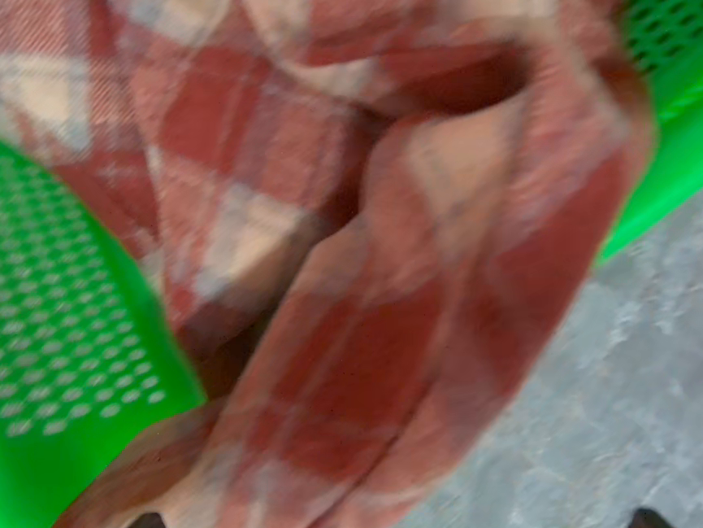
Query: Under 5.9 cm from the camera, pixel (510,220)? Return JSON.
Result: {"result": false}
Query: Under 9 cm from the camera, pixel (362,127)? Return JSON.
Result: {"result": false}
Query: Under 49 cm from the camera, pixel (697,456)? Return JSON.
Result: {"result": true}
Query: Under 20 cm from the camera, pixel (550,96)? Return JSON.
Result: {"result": true}
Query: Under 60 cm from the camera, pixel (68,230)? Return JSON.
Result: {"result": true}
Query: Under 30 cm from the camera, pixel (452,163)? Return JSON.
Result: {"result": true}
